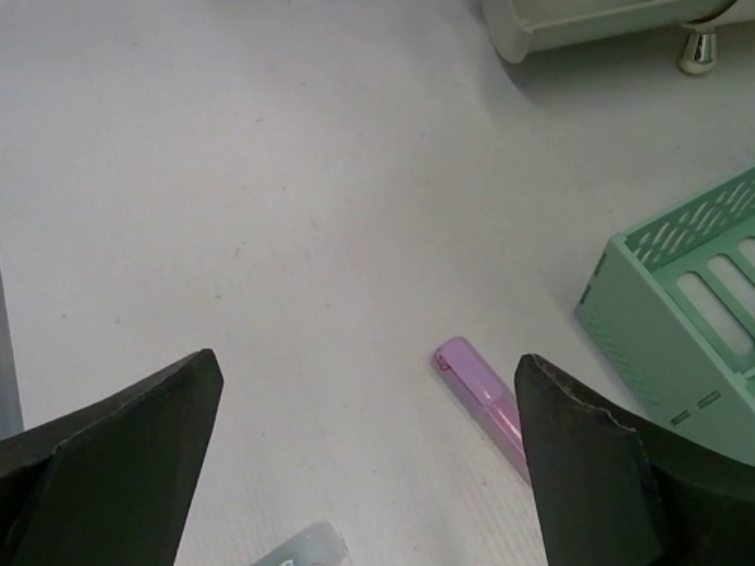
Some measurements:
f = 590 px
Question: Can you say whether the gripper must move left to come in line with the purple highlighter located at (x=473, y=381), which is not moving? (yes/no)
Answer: No.

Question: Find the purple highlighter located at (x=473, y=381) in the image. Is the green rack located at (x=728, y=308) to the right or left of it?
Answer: right

